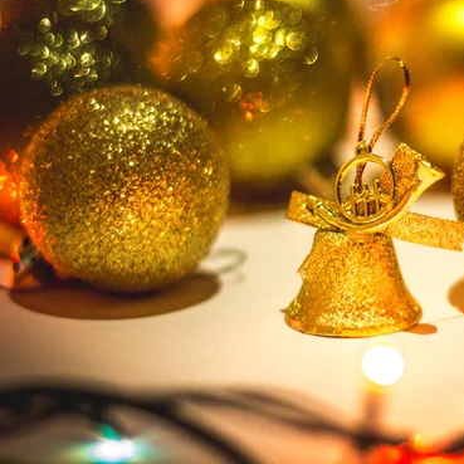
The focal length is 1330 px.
### hey which is further back, the blurred gold bauble @ (268, 69) or the hanging gold string @ (367, 107)
A. the hanging gold string B. the blurred gold bauble
B. the blurred gold bauble

### hey which is further back, the point at (232, 130) or the point at (14, 331)
A. the point at (14, 331) B. the point at (232, 130)
B. the point at (232, 130)

### hey which is further back, the point at (283, 83) or the gold angel bell ornament @ (366, 238)
A. the gold angel bell ornament @ (366, 238) B. the point at (283, 83)
B. the point at (283, 83)

### Please tell me the depth of the bell-shaped ornament @ (352, 289) as seen from the camera.
A. 53 cm B. 37 cm
B. 37 cm

### Tell me the distance between the camera and the point at (34, 347).
A. 37 cm B. 52 cm C. 26 cm D. 73 cm
A. 37 cm

### Find the distance between the hanging gold string @ (367, 107) and the gold angel bell ornament @ (366, 238).
A. 2 cm B. 4 cm
B. 4 cm

### The blurred gold bauble @ (268, 69) to the bell-shaped ornament @ (352, 289), how far?
A. 5 cm B. 8 cm C. 12 cm
C. 12 cm

